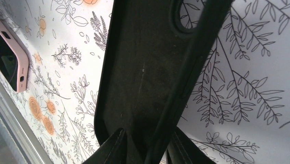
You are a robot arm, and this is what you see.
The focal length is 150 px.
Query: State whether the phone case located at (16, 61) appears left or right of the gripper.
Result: left
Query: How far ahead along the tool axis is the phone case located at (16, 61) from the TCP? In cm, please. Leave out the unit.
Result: 11.6
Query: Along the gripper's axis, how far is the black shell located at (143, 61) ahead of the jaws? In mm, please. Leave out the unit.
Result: 20
